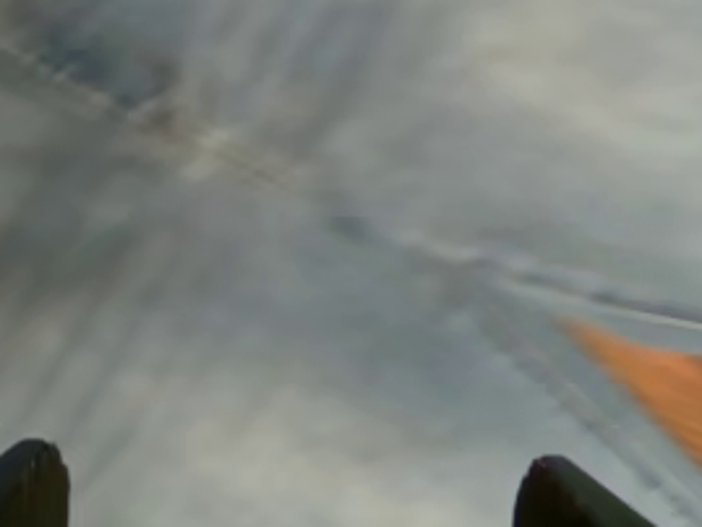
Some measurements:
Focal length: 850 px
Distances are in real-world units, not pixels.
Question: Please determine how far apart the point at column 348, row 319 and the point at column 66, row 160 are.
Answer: distance from the point at column 348, row 319 to the point at column 66, row 160 is roughly 13.7 centimetres

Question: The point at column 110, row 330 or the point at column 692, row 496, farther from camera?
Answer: Ranking the point at column 110, row 330 and the point at column 692, row 496 by depth, the farther comes out as the point at column 692, row 496.

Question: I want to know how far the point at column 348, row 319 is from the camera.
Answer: From where the picture was taken, the point at column 348, row 319 is about 37.3 centimetres away.

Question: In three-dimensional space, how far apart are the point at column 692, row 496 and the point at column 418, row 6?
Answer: The distance from the point at column 692, row 496 to the point at column 418, row 6 is 26.4 centimetres.

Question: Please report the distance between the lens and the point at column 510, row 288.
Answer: The point at column 510, row 288 sits 38.3 centimetres from the camera.

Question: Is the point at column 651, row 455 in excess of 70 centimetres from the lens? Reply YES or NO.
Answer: NO

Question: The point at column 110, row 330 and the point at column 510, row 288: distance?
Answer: As the crow flies, the point at column 110, row 330 to the point at column 510, row 288 is 17.4 centimetres.

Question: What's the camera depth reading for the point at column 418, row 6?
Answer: Looking through the camera, the point at column 418, row 6 is about 35.1 centimetres away.

